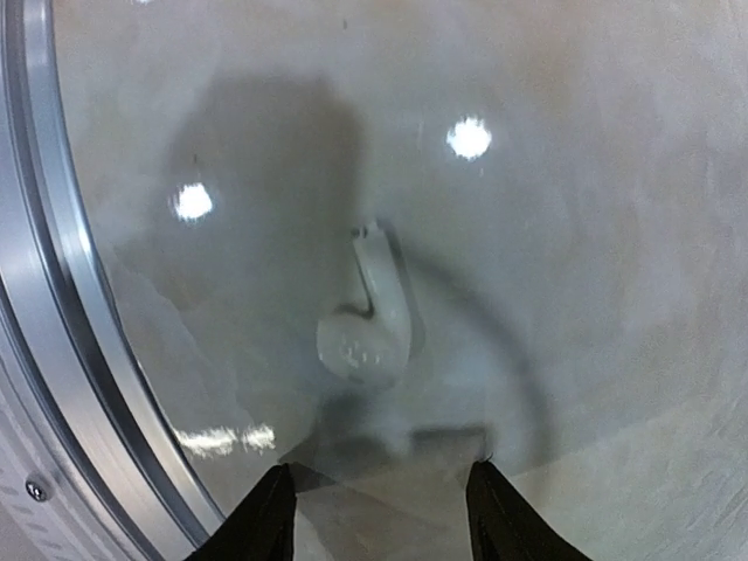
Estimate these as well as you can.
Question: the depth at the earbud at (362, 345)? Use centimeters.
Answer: 8.2 cm

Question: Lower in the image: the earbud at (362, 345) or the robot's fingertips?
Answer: the robot's fingertips

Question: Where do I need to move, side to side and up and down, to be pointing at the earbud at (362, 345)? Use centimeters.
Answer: left 0.4 cm; up 4.0 cm

